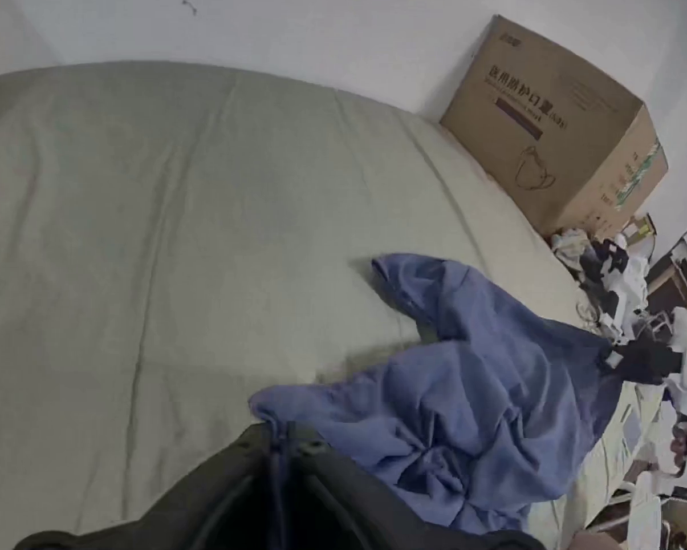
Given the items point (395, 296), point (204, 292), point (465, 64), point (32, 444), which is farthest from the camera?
point (465, 64)

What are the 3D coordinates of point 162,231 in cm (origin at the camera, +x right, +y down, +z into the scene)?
(-19.1, -4.9, 30.7)

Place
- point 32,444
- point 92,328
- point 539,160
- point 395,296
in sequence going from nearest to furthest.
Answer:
point 32,444
point 92,328
point 395,296
point 539,160

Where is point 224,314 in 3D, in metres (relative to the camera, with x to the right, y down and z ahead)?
(-0.108, 0.035, 0.279)

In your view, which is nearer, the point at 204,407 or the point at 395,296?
the point at 204,407

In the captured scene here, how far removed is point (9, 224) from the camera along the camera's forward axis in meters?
0.223

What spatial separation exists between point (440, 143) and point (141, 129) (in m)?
0.823

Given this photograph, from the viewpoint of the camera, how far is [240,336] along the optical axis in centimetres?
27.1

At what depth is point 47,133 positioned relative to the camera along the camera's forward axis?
332mm

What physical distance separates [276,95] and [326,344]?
2.100ft

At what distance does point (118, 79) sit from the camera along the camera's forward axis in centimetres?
52.2

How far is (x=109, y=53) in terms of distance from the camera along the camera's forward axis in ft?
1.883

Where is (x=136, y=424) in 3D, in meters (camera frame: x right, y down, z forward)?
(-0.148, 0.110, 0.186)

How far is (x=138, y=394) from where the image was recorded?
201mm

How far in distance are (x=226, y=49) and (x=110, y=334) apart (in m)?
0.843

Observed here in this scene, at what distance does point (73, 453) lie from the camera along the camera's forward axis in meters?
0.150

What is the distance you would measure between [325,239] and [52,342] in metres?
0.319

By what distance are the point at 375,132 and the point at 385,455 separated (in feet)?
2.320

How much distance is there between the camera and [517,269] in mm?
598

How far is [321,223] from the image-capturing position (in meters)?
0.421

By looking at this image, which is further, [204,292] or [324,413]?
[204,292]

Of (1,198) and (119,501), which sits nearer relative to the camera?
(119,501)

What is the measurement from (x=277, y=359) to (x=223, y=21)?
872mm
